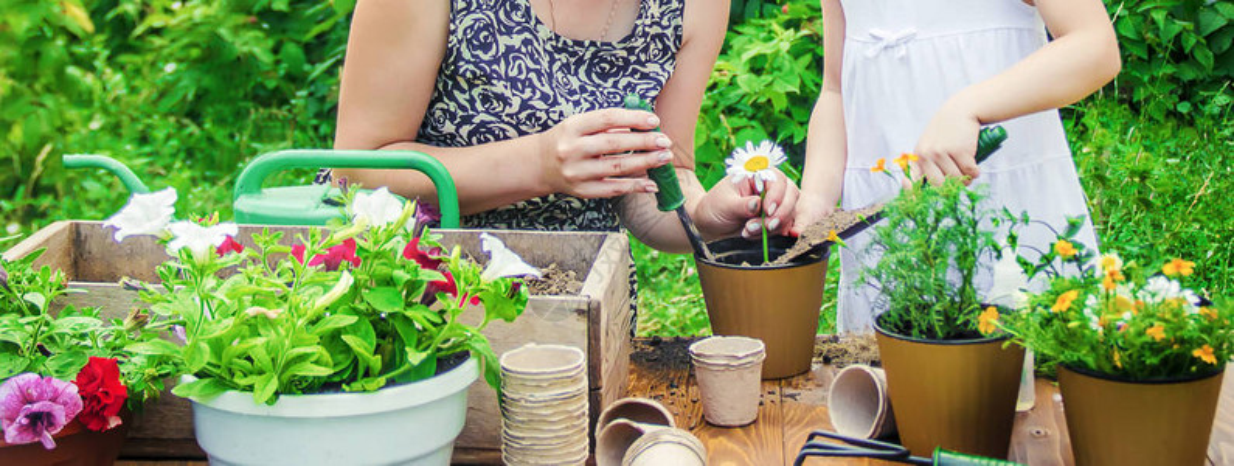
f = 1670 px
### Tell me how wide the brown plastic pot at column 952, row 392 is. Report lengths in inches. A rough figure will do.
Best guess: 6 in.

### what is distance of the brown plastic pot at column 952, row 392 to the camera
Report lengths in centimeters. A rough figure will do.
Maybe 161 cm.

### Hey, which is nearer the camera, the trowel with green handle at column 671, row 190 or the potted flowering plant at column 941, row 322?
The closer one is the potted flowering plant.

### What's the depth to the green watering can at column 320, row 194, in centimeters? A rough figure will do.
Around 194 cm.

